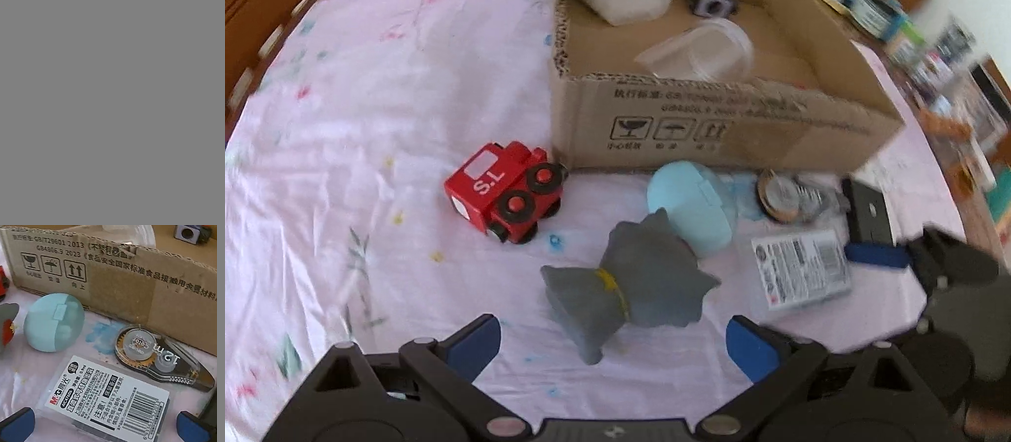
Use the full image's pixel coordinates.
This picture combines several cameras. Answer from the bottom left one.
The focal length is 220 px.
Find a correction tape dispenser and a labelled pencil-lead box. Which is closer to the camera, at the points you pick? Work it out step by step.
Correction tape dispenser: at (158, 356), depth ≈ 16.5 cm
Labelled pencil-lead box: at (111, 406), depth ≈ 14.4 cm
Depths: 14.4 < 16.5
Closer: labelled pencil-lead box
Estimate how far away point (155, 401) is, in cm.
14.5
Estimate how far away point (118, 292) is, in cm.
16.6
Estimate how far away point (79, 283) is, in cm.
17.4
